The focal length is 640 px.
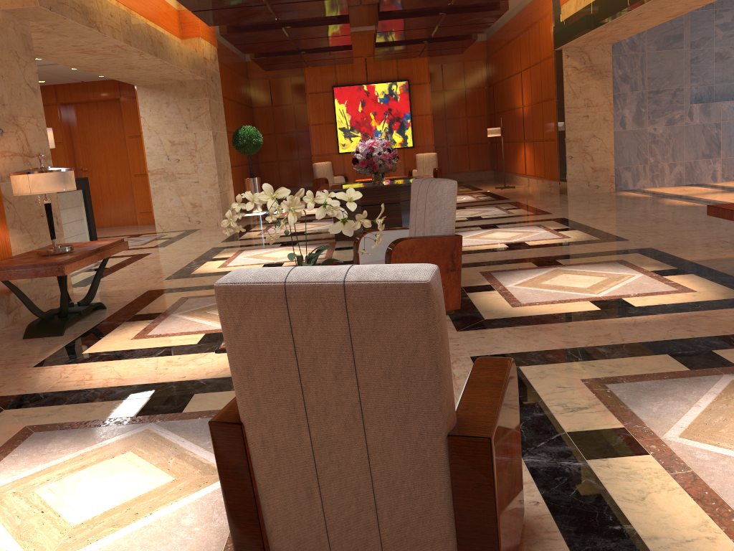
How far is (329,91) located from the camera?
16.4 m

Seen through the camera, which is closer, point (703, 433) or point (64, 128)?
point (703, 433)

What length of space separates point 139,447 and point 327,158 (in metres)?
14.2

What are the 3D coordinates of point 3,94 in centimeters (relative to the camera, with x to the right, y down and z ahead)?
(-324, -139, 566)

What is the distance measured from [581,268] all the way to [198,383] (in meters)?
3.62

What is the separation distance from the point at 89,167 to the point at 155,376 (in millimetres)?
11263

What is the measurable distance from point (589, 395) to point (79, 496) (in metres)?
2.23

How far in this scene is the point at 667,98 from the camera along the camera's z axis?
12.0 m

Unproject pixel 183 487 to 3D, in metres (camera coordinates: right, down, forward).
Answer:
(-0.71, 0.92, 2.46)

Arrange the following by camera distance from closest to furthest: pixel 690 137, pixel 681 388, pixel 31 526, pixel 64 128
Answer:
1. pixel 31 526
2. pixel 681 388
3. pixel 690 137
4. pixel 64 128

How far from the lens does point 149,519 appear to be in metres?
2.26

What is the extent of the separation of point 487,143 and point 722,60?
743 cm

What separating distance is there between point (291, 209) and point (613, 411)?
169cm

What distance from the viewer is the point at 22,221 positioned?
5.80 meters

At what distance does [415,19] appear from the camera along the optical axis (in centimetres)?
1063

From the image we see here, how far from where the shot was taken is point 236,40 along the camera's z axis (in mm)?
11164

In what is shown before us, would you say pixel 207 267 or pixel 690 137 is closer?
pixel 207 267

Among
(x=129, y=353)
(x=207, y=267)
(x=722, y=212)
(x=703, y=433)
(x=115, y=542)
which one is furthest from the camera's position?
(x=207, y=267)

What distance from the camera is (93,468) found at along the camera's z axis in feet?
8.79

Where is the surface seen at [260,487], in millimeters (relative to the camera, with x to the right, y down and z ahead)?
(-280, 624, 1670)

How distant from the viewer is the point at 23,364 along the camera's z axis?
4.26 meters

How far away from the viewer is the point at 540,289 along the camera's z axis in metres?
5.08

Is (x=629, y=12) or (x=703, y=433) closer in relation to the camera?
(x=703, y=433)
